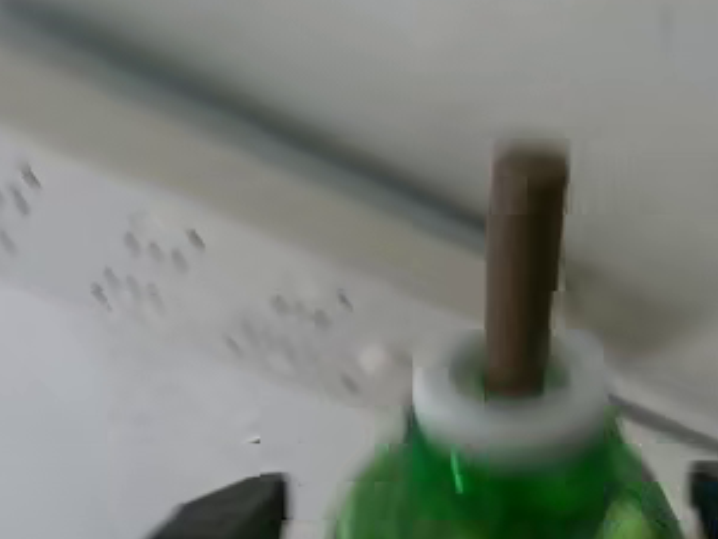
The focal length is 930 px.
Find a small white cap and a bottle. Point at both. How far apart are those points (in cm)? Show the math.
Small white cap: pixel (499, 430), depth ≈ 9.5 cm
Bottle: pixel (504, 537), depth ≈ 9.5 cm
Difference across the image ≈ 1.1 cm
Depth difference = 9.5 − 9.5 = 0.0 cm
Straight-line distance = √(difference across the image² + depth difference²) = √(1.1² + 0.0²) = 1.1 cm
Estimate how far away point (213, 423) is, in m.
0.402
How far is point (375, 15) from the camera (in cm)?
21.0
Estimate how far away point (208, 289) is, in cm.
24.9
